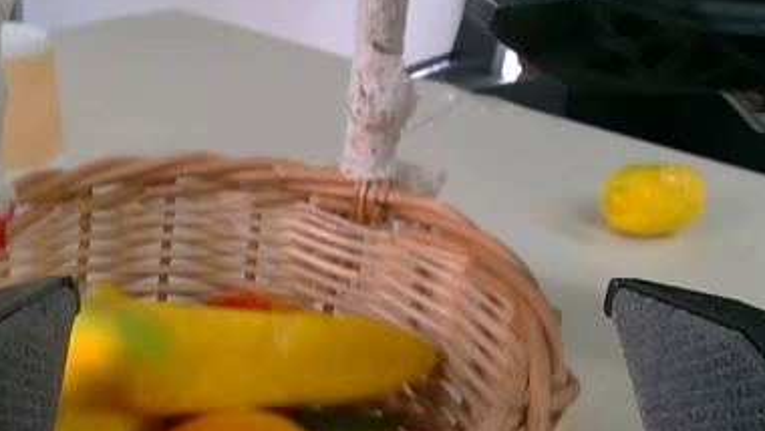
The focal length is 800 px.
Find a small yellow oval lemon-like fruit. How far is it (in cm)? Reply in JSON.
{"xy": [649, 200], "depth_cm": 49.4}
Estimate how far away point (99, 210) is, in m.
0.29
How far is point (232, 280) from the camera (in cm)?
31.5
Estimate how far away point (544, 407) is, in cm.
17.1
